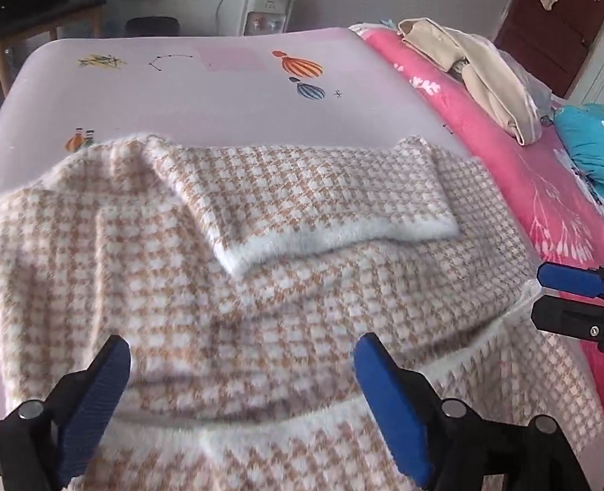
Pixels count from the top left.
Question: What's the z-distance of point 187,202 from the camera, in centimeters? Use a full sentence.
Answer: Looking through the camera, point 187,202 is about 22.4 cm away.

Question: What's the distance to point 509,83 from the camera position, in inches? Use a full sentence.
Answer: The range from the camera to point 509,83 is 21.5 in.

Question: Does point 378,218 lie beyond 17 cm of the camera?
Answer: Yes

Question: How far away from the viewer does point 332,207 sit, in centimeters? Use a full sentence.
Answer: Point 332,207 appears at a camera distance of 25.2 cm.

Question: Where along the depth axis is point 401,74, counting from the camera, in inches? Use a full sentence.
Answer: Point 401,74 sits 21.1 in from the camera.

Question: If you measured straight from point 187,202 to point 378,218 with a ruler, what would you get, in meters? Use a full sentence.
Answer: The segment joining point 187,202 and point 378,218 has a length of 0.137 m.

